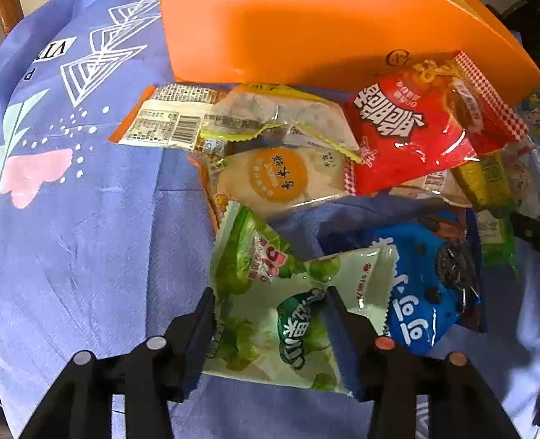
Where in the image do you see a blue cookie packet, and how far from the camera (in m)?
[424,286], 0.117 m

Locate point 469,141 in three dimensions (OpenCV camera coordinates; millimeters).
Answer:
(106, -43, 103)

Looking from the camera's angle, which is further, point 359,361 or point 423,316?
point 423,316

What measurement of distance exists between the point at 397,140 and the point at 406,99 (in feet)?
0.097

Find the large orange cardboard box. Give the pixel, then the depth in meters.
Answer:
(314, 21), 0.123 meters

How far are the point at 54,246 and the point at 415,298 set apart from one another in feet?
0.741

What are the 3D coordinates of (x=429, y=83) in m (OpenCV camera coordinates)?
(0.090, -0.078, 0.112)

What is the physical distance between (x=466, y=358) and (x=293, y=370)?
0.076 m

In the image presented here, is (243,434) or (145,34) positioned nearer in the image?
(243,434)

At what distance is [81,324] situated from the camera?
12.0 centimetres

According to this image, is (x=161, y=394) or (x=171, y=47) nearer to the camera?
(x=161, y=394)

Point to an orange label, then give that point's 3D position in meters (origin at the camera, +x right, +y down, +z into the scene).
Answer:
(281, 177), at (0.006, -0.022, 0.136)

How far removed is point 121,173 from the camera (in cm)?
15.0

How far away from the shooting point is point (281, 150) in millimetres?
138

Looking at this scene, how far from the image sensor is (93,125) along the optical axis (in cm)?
15.8

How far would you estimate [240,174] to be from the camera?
0.434 feet

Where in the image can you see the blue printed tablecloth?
(84, 248)

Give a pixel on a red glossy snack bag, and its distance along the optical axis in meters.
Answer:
[407, 130], 0.122 meters

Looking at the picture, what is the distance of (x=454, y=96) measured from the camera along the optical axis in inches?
3.90

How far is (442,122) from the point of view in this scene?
0.350ft

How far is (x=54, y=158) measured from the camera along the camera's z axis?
14.7 centimetres

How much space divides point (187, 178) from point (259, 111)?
0.209 ft
